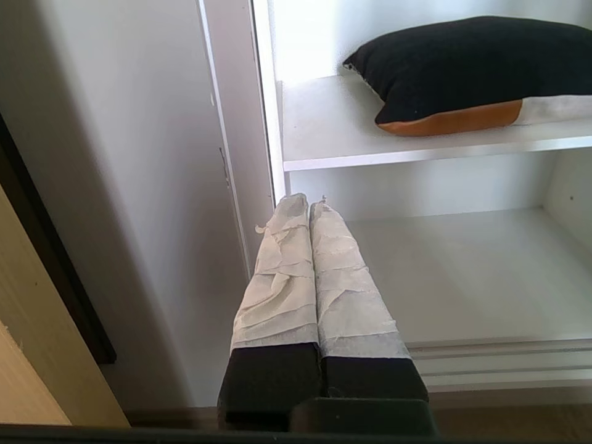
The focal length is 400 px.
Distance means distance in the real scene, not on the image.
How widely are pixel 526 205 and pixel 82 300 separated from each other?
1115mm

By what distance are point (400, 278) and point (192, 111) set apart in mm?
780

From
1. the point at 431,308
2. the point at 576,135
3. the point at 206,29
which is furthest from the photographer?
the point at 431,308

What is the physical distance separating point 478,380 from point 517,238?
0.408 meters

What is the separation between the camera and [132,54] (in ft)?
1.121

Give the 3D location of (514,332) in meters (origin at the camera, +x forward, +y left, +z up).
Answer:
(0.904, -0.478, -0.243)

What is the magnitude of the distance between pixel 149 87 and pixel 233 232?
0.604ft

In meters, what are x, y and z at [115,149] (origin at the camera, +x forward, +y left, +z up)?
(0.395, 0.183, 0.074)

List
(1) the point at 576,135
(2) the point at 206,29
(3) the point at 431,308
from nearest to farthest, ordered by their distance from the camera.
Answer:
(2) the point at 206,29, (1) the point at 576,135, (3) the point at 431,308

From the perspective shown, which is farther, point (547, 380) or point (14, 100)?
point (547, 380)

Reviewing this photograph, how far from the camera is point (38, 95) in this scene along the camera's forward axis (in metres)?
0.359

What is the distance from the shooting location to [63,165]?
1.328ft

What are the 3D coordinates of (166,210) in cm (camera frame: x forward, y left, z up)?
(44.2, 14.5, 1.3)

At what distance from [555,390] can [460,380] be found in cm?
19.4

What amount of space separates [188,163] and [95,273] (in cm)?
21.5

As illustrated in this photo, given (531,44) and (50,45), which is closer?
(50,45)

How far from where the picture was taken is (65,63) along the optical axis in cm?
34.3

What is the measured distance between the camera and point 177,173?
414 millimetres

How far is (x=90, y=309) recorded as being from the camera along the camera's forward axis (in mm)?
537

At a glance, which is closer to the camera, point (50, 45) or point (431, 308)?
point (50, 45)

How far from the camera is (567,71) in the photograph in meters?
0.641

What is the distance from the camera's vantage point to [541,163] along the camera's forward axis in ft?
3.387

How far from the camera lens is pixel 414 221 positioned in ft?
3.757
